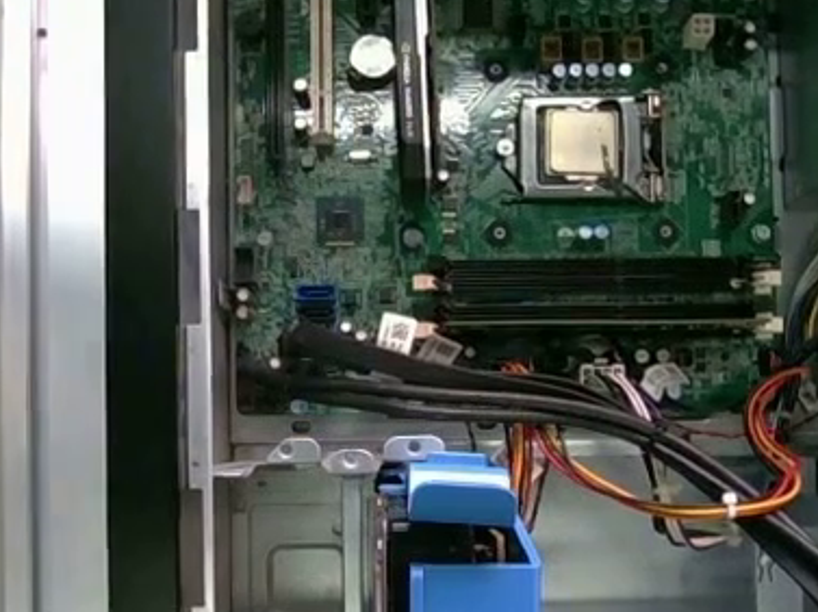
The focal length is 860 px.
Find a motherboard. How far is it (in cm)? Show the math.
Pixel: (500, 139)
Edges: (233, 153), (769, 153)
Span in the image = 769 − 233 = 536 px
Real span ≈ 24.2 cm
Distance from the camera = focal length × real span / span in the image = 860 × 24.2 / 536 = 38.8 cm
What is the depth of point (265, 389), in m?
0.365
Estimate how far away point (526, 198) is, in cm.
38.2
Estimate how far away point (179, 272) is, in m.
0.230
